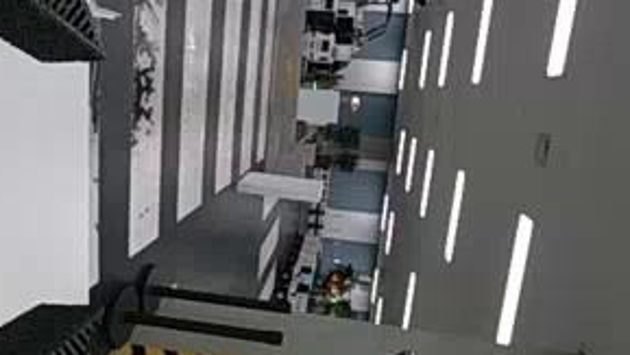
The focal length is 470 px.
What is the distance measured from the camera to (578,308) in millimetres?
3160

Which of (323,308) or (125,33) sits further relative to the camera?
(323,308)

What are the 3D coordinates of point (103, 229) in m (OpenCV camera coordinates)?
(-1.016, 0.252, 2.182)

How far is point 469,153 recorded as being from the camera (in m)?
6.259

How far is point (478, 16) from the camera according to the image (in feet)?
21.555

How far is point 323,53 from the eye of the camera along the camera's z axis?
903.6 centimetres

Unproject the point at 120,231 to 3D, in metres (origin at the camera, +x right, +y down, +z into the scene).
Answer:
(-1.011, 0.284, 2.376)

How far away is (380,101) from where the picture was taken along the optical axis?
13296mm

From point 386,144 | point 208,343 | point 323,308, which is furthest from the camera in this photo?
point 386,144

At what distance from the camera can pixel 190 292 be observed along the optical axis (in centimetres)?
278.9

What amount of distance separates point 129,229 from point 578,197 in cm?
290.7

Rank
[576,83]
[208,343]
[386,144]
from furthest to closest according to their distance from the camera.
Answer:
[386,144] → [576,83] → [208,343]

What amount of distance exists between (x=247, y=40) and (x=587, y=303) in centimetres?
359.9

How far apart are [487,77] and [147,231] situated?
4632mm

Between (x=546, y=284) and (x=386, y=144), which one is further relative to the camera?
(x=386, y=144)

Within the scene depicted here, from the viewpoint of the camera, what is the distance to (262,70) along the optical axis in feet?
18.507

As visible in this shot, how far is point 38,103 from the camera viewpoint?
52.1cm

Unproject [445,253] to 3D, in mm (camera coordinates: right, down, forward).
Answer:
(1812, 1074, 6796)

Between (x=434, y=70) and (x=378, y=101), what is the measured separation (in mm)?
4001

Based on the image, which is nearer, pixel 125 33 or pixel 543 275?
pixel 125 33

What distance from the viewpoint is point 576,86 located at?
356.4 centimetres

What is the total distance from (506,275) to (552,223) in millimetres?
954

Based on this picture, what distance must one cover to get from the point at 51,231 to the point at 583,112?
3.621 meters
